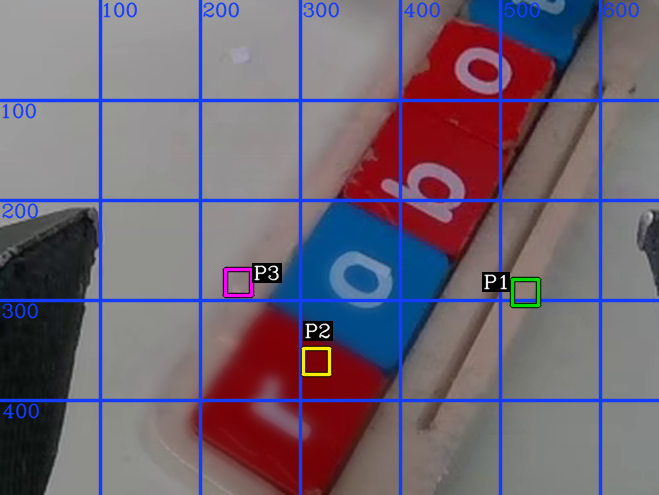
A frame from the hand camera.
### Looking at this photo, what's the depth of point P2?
175 millimetres

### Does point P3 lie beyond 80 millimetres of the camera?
yes

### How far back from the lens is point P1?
187 millimetres

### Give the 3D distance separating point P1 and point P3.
66 millimetres

